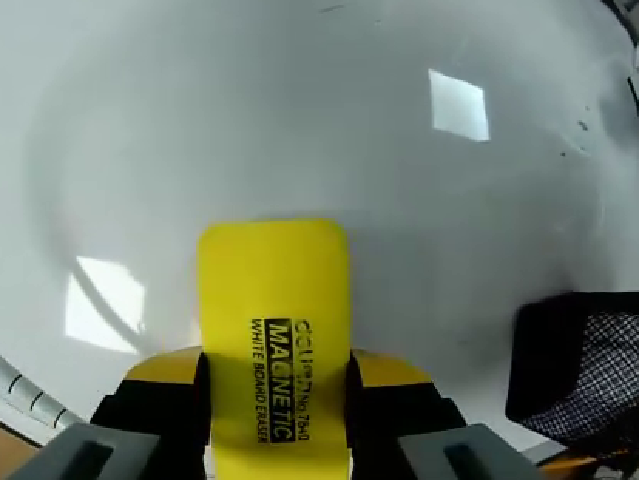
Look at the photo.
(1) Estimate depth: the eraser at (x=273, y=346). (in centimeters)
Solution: 9.6cm, roughly.
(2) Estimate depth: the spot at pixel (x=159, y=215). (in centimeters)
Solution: 12.8cm, roughly.
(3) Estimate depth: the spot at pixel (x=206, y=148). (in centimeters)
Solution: 13.5cm, roughly.
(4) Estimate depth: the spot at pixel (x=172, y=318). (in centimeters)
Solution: 12.5cm, roughly.
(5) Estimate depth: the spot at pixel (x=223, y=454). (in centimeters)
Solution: 9.0cm, roughly.
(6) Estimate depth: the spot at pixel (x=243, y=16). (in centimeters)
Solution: 14.4cm, roughly.
